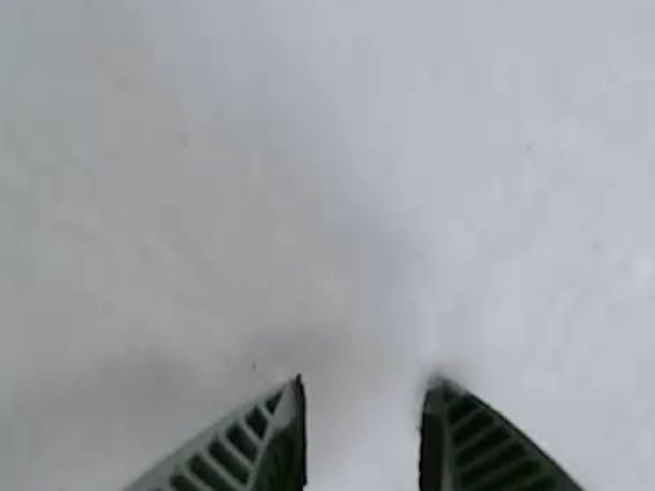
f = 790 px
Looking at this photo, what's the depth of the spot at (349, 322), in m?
0.14 m
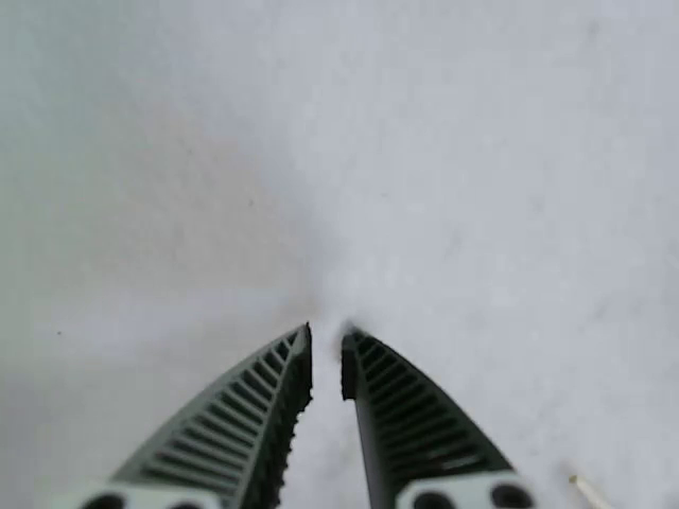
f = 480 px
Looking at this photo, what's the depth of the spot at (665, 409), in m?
0.18 m
